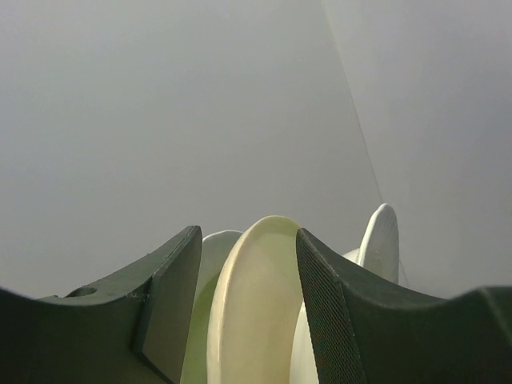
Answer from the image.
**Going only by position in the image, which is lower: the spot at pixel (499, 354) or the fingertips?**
the spot at pixel (499, 354)

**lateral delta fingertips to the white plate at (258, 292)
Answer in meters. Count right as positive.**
0.007

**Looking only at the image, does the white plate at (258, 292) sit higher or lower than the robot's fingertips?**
lower

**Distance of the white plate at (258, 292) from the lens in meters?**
0.202

